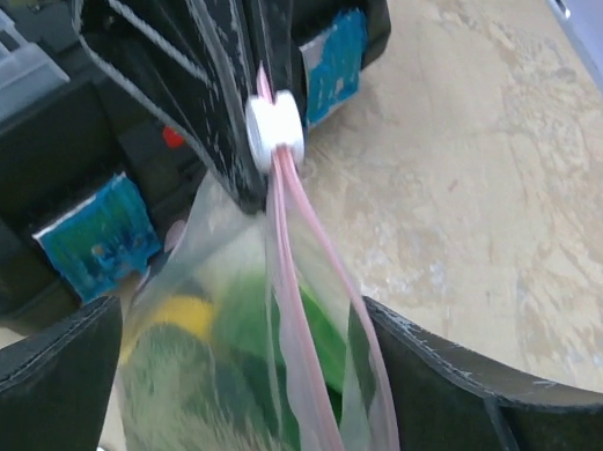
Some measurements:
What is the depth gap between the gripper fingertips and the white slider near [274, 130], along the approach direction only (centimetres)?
1.3 centimetres.
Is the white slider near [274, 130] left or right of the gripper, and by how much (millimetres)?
10 millimetres to the right.
